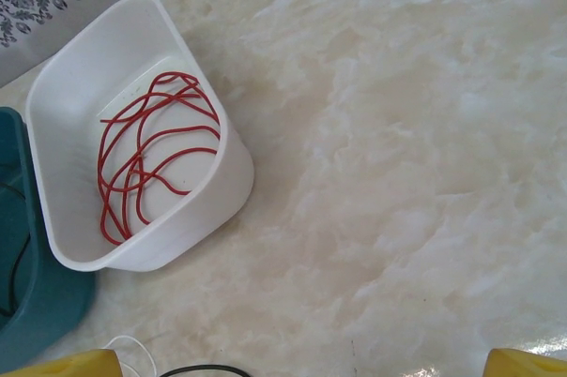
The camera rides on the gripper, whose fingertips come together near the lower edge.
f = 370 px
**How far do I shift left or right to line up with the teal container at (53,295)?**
Left 18.7 cm.

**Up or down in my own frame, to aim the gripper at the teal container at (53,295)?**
Down.

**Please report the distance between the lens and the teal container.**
~27.6 cm.

